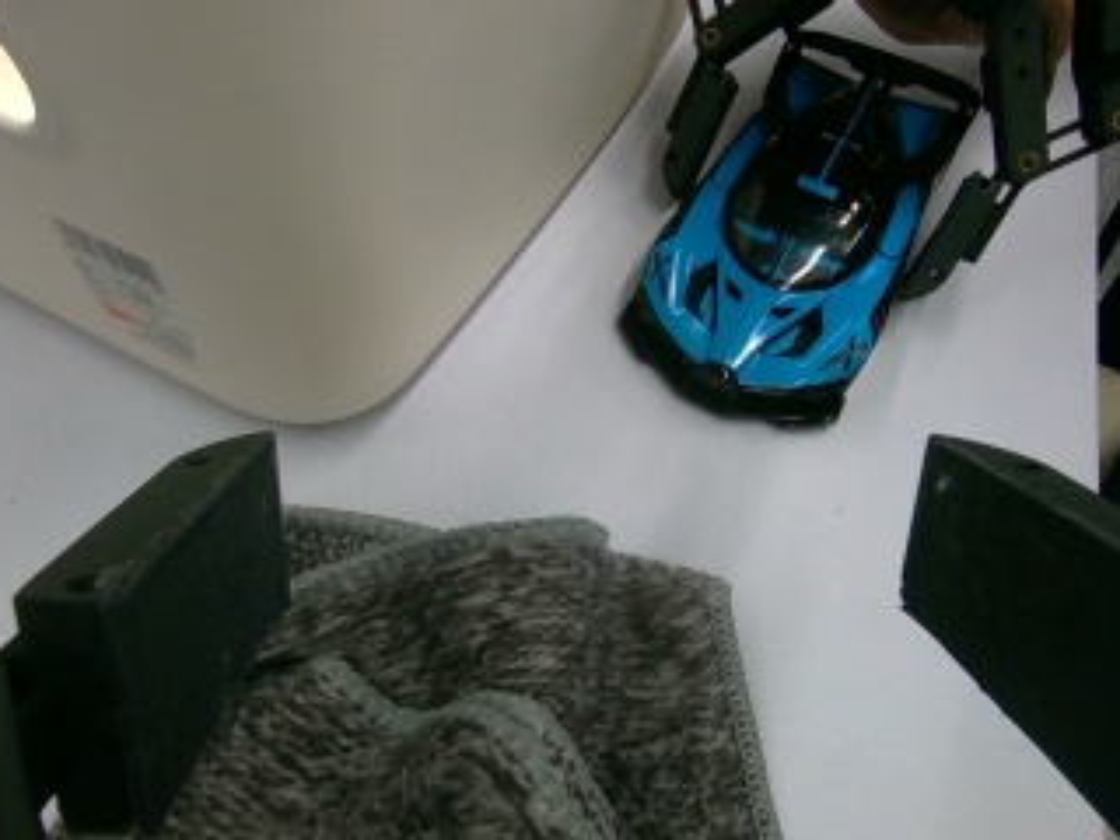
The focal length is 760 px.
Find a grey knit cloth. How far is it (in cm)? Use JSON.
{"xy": [495, 694], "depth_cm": 13.0}
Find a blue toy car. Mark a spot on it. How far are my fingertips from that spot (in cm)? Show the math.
Where the fingertips would meet: pixel (593, 471), depth ~ 11.4 cm
Blue toy car: pixel (771, 274), depth ~ 21.3 cm
Forward = object depth - fingertip depth = 21.3 - 11.4 = 9.9 cm
Right of the fingertips ~ 5.8 cm
Down from the fingertips ~ -4.8 cm
Total distance = sqrt(forward**2 + right**2 + down**2) = sqrt(9.9**2 + 5.8**2 + (-4.8)**2) = 12.4 cm
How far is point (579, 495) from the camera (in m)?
0.198
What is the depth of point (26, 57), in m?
0.110
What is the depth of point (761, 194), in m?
0.229
